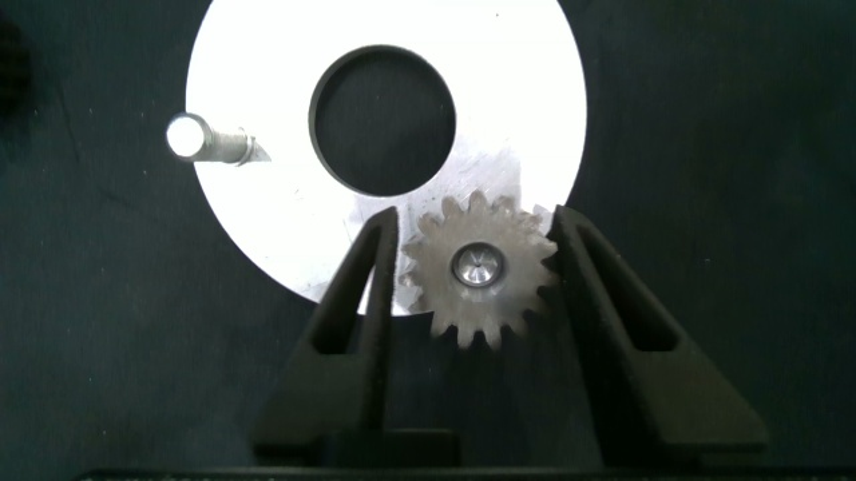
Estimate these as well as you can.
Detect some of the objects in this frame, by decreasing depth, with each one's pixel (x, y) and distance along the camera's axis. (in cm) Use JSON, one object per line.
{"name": "silver metal disc", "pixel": [512, 71], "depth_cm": 14.4}
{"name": "metal pin", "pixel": [190, 138], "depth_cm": 12.6}
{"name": "metal pin", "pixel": [476, 265], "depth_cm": 11.6}

